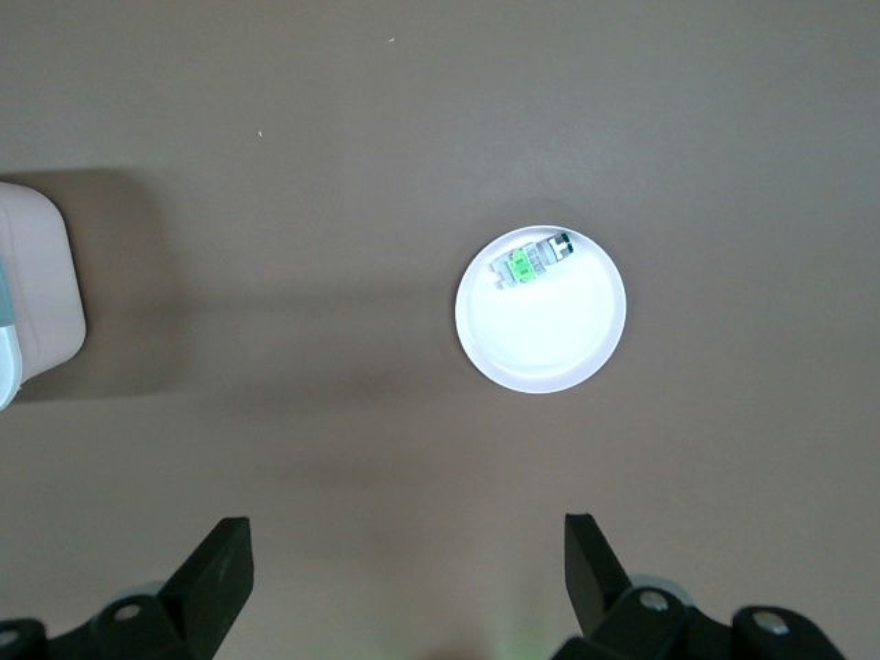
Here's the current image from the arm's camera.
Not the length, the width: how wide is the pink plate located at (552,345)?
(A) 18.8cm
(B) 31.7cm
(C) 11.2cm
(A) 18.8cm

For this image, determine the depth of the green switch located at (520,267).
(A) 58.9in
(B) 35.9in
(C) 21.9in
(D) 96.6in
(C) 21.9in

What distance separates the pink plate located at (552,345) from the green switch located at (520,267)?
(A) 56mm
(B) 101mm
(B) 101mm

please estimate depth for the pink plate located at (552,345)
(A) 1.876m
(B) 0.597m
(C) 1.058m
(B) 0.597m

